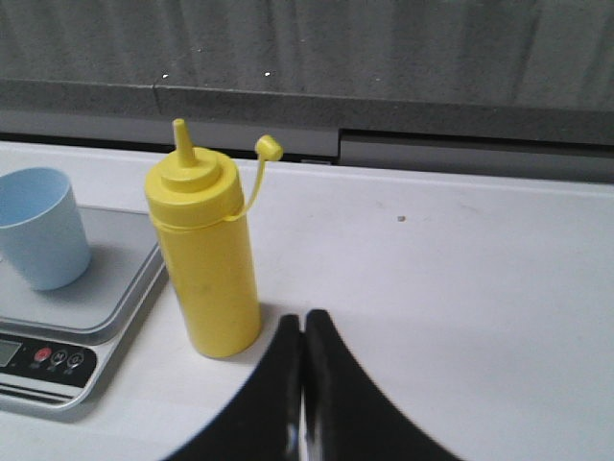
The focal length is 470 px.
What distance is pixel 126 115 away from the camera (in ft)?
2.007

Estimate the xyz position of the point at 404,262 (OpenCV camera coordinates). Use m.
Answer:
(0.098, 0.042, 0.464)

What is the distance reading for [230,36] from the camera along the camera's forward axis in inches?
26.82

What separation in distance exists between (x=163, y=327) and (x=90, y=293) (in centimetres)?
6.7

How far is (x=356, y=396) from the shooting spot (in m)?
0.077

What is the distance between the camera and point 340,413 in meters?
0.072

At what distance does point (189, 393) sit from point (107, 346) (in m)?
0.076

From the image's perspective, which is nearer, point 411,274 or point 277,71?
point 411,274

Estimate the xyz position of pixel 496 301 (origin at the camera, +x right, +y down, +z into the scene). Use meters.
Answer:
(0.172, 0.073, 0.424)

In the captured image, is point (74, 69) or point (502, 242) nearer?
point (502, 242)

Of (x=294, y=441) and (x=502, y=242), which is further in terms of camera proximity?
(x=502, y=242)

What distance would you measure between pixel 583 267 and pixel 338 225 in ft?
0.780

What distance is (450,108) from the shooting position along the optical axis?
0.508m

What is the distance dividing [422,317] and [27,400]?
316mm

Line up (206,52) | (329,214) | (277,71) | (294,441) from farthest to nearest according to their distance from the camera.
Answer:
1. (206,52)
2. (277,71)
3. (329,214)
4. (294,441)

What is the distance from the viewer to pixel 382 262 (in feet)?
1.526

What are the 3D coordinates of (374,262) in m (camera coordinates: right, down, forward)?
(0.070, 0.043, 0.466)

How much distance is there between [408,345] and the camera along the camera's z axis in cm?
39.3

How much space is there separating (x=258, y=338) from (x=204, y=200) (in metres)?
0.162

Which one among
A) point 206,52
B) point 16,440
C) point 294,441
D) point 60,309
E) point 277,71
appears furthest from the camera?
point 206,52

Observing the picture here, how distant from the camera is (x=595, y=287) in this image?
431 mm

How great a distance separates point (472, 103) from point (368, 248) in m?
0.191

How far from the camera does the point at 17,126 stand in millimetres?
648
